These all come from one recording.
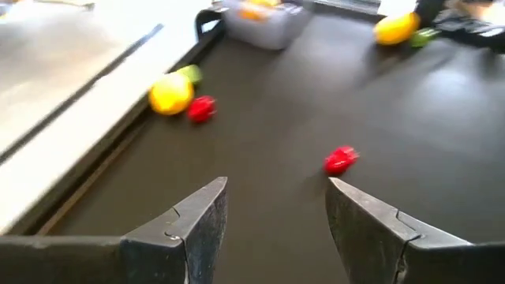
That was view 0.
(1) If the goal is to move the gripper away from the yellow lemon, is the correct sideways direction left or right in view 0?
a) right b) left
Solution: a
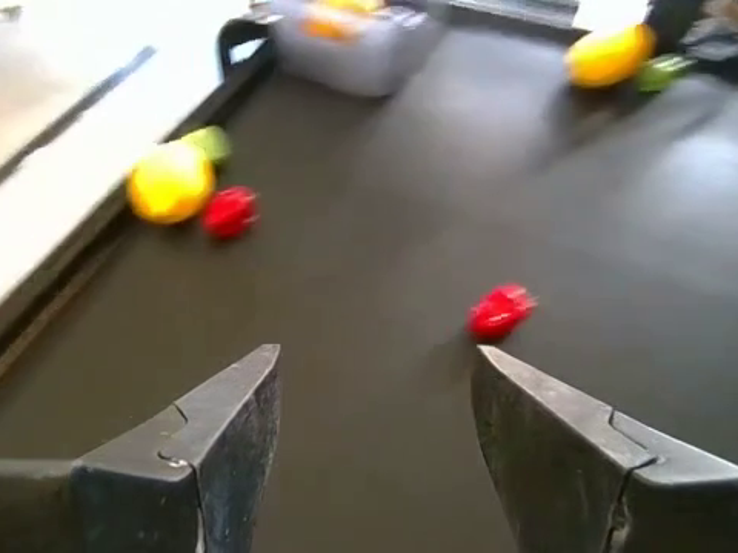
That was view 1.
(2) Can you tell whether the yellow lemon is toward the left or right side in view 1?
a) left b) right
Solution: a
